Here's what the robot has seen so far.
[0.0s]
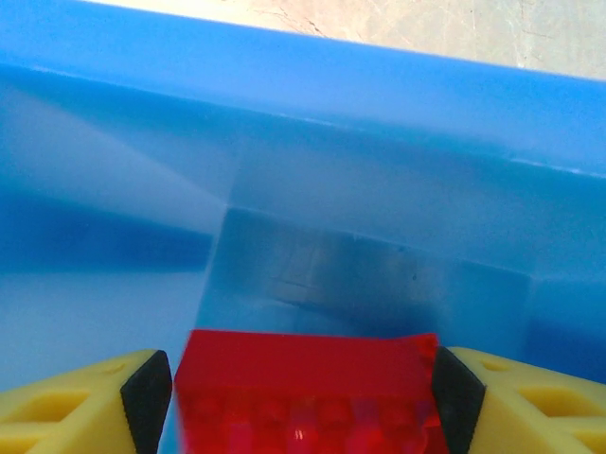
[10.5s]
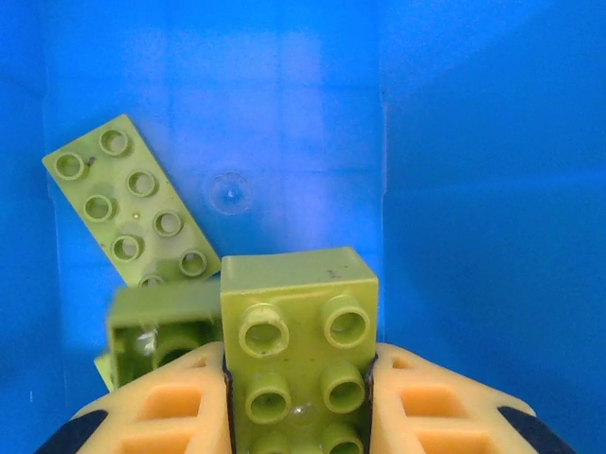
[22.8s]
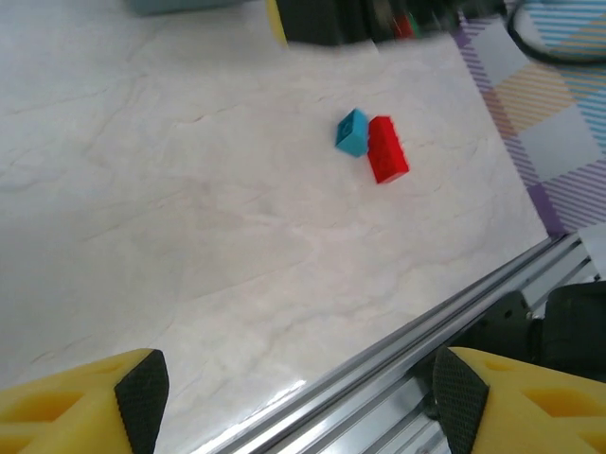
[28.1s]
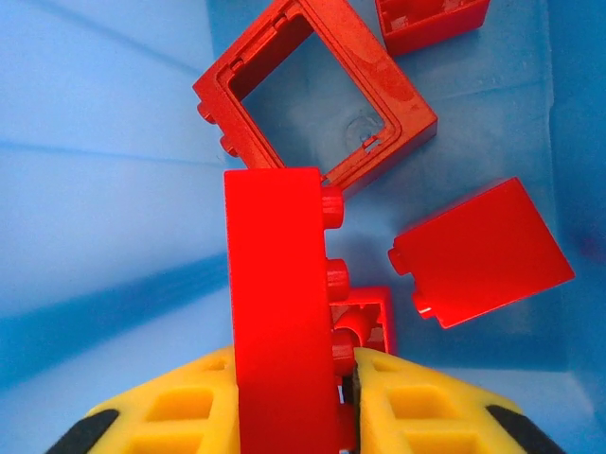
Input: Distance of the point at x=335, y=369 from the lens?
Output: ~7.4 centimeters
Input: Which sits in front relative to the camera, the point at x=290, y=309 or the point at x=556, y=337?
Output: the point at x=290, y=309
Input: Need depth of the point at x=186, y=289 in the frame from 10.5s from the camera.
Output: ~11.5 centimeters
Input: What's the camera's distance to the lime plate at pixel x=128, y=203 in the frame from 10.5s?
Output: ~12.7 centimeters
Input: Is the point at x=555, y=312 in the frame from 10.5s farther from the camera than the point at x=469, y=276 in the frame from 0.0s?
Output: no
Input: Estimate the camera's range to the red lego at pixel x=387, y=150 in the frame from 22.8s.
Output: ~37.3 centimeters
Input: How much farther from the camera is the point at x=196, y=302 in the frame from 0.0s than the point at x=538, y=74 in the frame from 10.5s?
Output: 7.1 centimeters
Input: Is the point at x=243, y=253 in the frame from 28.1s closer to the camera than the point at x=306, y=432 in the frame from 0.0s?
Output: yes
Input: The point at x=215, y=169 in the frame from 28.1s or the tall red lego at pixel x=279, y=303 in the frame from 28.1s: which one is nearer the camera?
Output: the tall red lego at pixel x=279, y=303 in the frame from 28.1s
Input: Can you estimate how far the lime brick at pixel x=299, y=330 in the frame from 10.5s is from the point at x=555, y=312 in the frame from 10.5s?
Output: ~5.6 centimeters
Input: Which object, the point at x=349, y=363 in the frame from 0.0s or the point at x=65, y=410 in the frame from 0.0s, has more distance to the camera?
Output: the point at x=349, y=363 in the frame from 0.0s
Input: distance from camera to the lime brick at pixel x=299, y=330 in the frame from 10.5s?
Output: ~7.1 centimeters
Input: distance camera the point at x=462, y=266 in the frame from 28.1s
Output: ~11.1 centimeters
